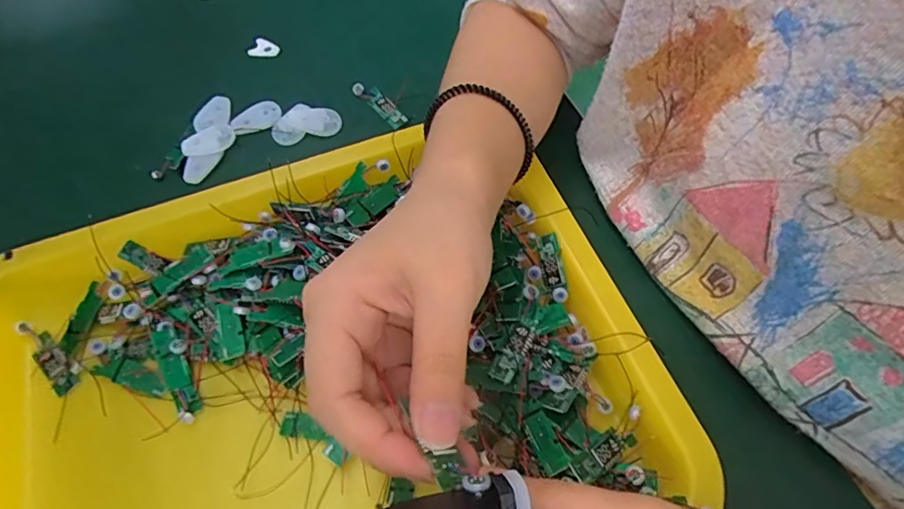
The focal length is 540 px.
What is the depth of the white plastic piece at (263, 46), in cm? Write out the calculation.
Endpoints: (248, 49), (280, 52)
Physical span: about 2.5 cm
Span in pixels = sqrt((280 - 248)^2 + (52 - 49)^2) = 32 px
Distance from the camera = focal length * physical span / span in pixels = 540 * 2.5 / 32 = 42.2 cm
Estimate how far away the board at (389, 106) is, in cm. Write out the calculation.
Endpoints: (368, 90), (403, 126)
Physical span: about 3.6 cm
Span in pixels = sqrt((403 - 368)^2 + (126 - 90)^2) = 50 px
Distance from the camera = focal length * physical span / span in pixels = 540 * 3.6 / 50 = 38.9 cm
